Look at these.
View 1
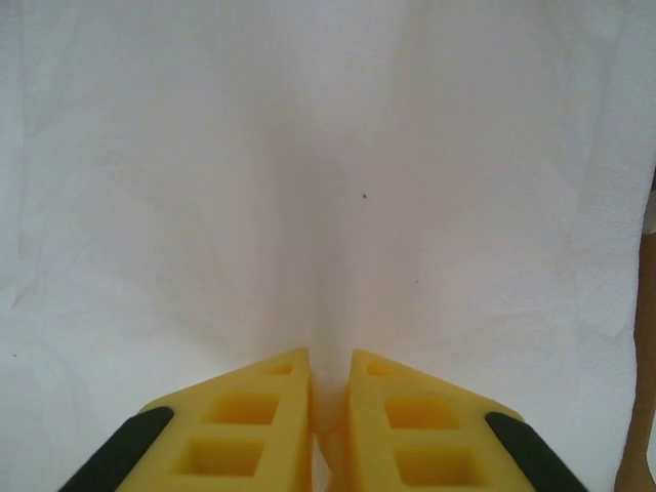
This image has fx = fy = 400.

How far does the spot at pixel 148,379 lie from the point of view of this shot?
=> about 111 mm
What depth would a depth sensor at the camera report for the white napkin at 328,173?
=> about 107 mm
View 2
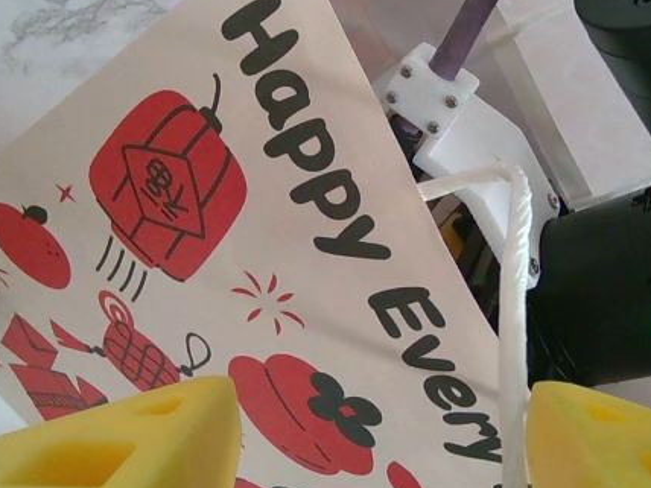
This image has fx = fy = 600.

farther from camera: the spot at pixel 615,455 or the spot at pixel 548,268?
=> the spot at pixel 548,268
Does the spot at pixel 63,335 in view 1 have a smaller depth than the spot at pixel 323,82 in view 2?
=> yes
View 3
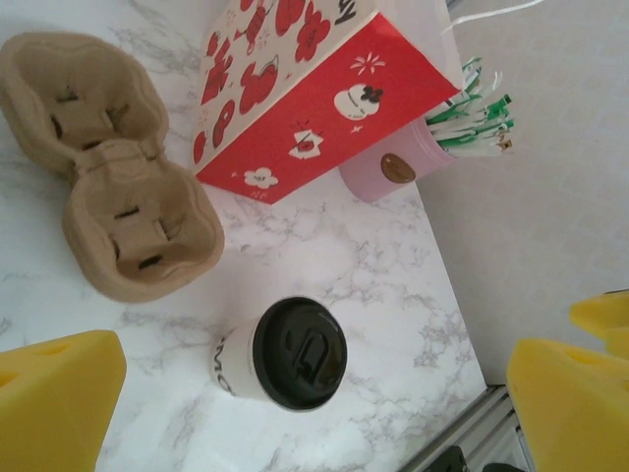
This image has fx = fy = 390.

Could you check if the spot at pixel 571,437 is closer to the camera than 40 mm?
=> no
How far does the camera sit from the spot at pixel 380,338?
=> about 536 mm
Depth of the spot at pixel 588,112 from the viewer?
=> about 597 mm
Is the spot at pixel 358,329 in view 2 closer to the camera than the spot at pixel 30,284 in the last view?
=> yes
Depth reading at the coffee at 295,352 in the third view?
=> about 288 mm
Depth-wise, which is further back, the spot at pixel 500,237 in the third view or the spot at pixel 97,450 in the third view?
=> the spot at pixel 500,237 in the third view
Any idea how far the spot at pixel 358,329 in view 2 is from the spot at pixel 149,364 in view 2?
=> about 95 mm
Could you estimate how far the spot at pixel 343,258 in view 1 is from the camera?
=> about 111 mm
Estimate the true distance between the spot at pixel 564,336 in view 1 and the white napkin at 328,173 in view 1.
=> about 81 mm
